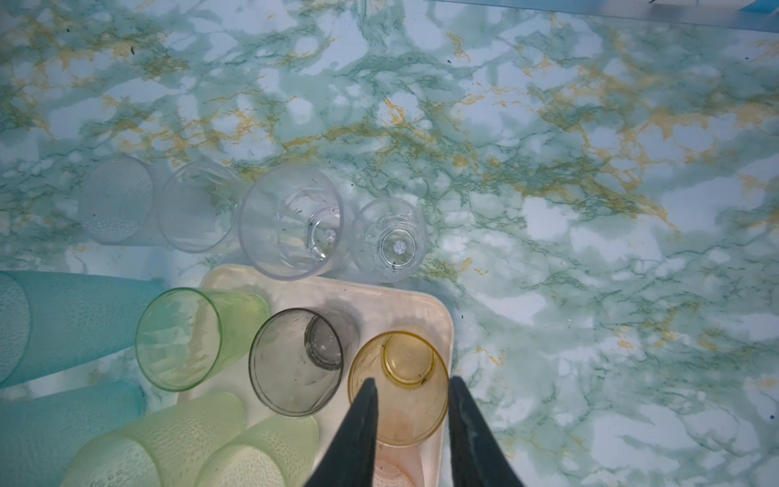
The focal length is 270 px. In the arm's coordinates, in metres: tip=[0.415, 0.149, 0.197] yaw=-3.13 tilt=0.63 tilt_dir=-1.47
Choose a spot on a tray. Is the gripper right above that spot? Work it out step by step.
Tray: pixel (379, 307)
Where the gripper would land: (420, 320)
Error right in the image ≈ -0.041 m
Error up in the image ≈ 0.012 m
Image right, in the arm's axes = (cos(yaw), sin(yaw)) = (cos(-3.13), sin(-3.13)) = (-1.000, -0.012)
Image up, in the arm's axes = (-sin(yaw), cos(yaw)) = (0.012, -1.000)
Move = error right · image right + error up · image up = -0.041 · (-1.000, -0.012) + 0.012 · (0.012, -1.000) = (0.041, -0.012) m
Target = tip + move = (0.415, 0.149) + (0.041, -0.012) = (0.456, 0.137) m
Length of the move = √(0.041² + (-0.012)²) = 0.043 m
Lined up (within 0.02 m)? 0.043 ≥ 0.02, so no
